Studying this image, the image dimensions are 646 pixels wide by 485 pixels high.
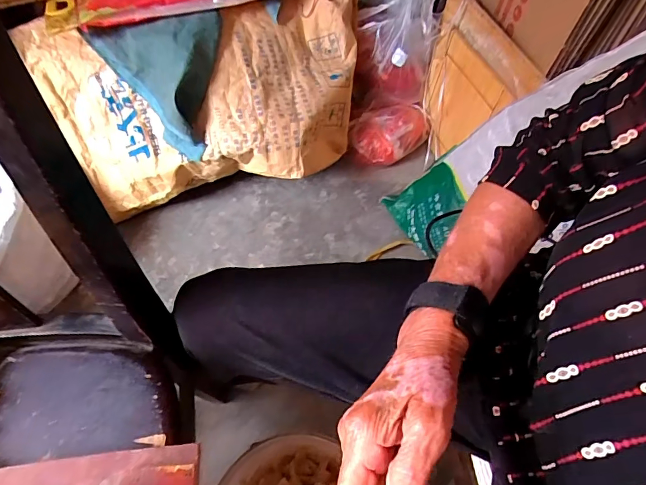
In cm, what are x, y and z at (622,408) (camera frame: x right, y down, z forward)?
(17.6, 9.7, 24.3)

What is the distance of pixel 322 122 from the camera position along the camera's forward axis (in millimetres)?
979

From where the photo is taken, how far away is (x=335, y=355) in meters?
0.399

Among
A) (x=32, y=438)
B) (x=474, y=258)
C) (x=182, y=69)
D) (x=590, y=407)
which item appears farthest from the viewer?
(x=182, y=69)

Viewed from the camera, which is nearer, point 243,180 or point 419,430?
point 419,430

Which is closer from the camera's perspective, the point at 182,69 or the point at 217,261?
the point at 182,69

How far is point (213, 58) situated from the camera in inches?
35.53

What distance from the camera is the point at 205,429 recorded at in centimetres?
78.6

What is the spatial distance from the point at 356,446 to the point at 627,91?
29.5 cm

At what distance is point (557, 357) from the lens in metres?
0.282

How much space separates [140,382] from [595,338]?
1.314ft

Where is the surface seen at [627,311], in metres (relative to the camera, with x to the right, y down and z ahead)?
(0.183, 0.042, 0.248)

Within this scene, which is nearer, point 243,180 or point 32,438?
point 32,438

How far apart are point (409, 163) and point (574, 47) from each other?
0.472 metres

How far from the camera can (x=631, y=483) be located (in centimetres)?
23.4

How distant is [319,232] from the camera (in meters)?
1.029

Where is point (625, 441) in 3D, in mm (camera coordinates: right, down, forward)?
(176, 116, 241)

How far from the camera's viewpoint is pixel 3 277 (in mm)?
791

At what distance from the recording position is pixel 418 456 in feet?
0.746

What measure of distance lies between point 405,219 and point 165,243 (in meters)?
0.585

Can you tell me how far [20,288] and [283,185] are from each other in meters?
0.613

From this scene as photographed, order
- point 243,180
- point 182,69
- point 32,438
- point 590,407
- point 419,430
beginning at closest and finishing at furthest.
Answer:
point 419,430
point 590,407
point 32,438
point 182,69
point 243,180

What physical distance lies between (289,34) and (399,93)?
34.8 cm
